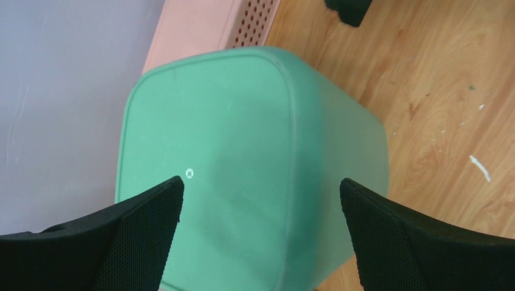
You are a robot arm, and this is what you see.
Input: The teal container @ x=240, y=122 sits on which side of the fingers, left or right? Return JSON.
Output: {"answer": "left"}
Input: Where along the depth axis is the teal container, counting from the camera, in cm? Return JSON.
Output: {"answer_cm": 16.2}
